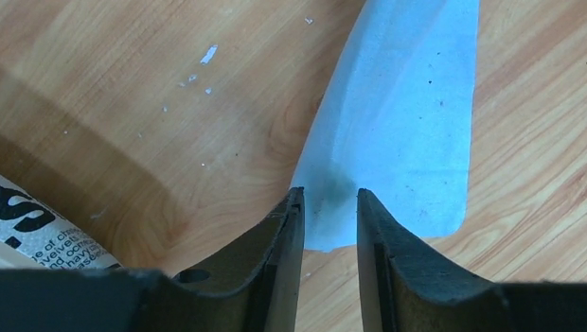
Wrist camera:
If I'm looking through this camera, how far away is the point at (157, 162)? 168 mm
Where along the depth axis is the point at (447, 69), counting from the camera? 154 mm
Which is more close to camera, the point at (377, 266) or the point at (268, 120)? the point at (377, 266)
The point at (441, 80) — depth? 155 mm
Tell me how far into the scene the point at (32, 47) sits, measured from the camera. 156 mm
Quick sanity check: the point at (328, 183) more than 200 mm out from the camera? no
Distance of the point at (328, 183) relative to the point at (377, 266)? 80 mm
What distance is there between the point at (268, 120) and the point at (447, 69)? 73 mm
